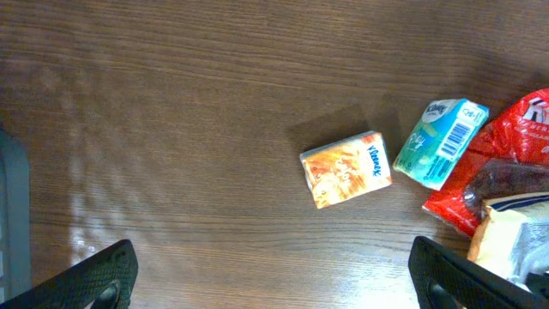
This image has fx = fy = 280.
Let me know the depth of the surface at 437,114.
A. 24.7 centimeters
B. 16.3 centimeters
A. 24.7 centimeters
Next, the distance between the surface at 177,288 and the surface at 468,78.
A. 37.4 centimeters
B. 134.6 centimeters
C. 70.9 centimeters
A. 37.4 centimeters
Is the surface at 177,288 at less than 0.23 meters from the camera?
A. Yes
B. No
B. No
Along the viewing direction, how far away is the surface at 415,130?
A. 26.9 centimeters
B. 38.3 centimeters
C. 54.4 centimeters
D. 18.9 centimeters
A. 26.9 centimeters
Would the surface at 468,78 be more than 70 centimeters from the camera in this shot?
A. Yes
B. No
B. No
